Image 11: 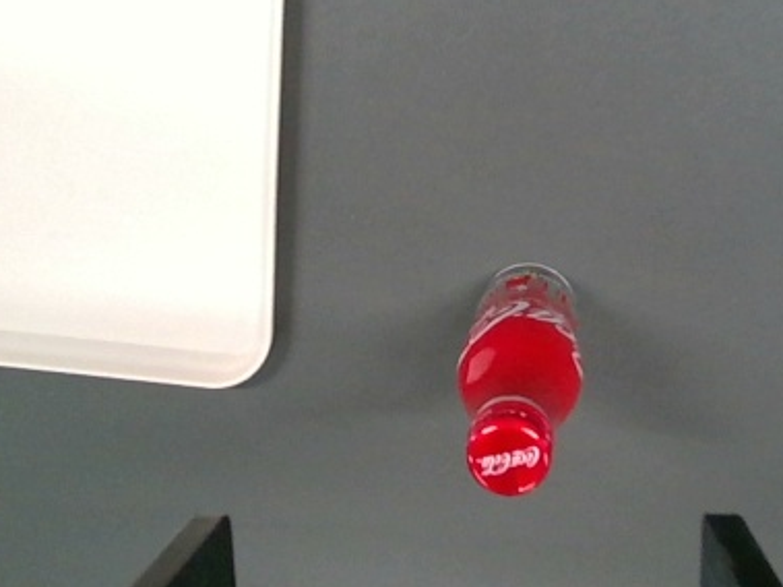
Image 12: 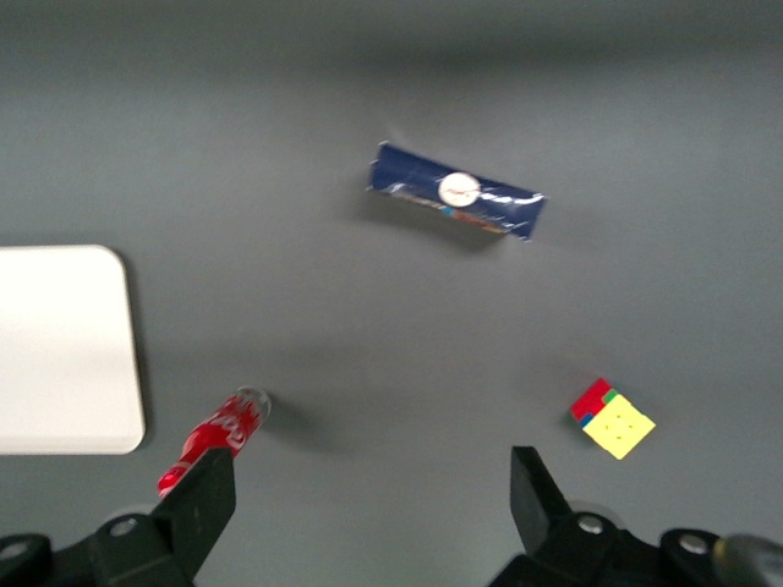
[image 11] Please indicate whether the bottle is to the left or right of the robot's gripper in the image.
right

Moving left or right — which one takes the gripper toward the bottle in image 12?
left

